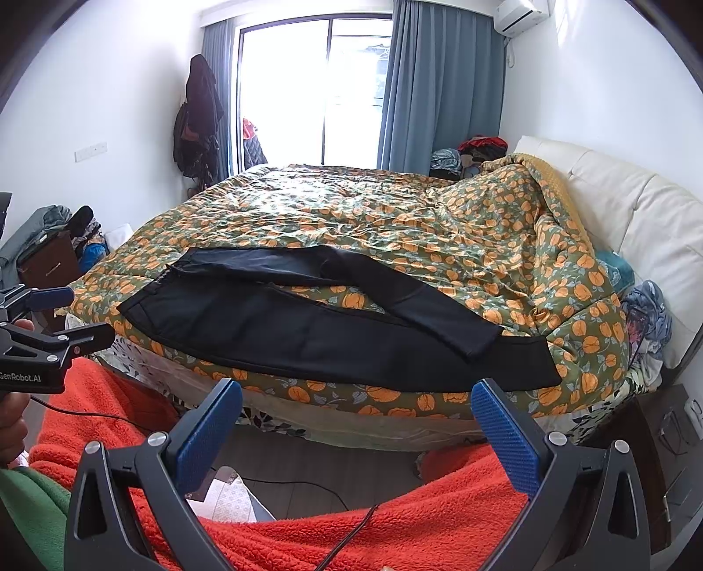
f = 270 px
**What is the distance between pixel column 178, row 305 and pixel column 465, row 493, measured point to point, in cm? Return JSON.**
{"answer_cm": 65}

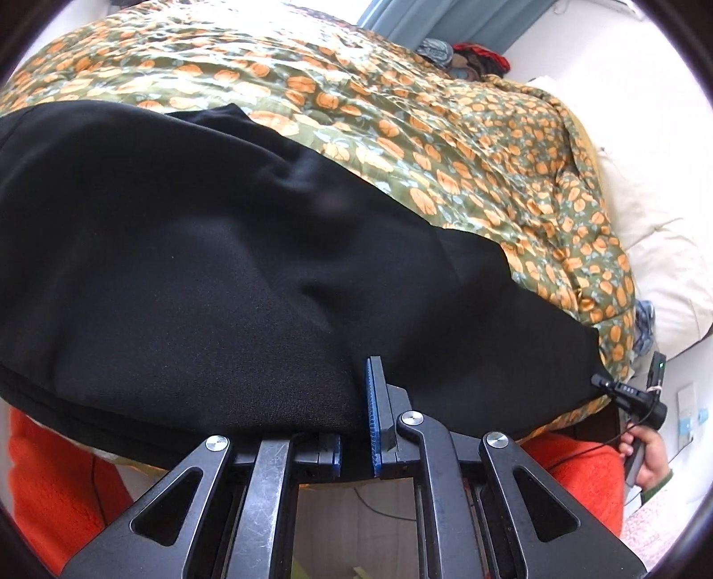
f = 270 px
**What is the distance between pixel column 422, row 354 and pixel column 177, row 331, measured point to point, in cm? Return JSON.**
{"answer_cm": 13}

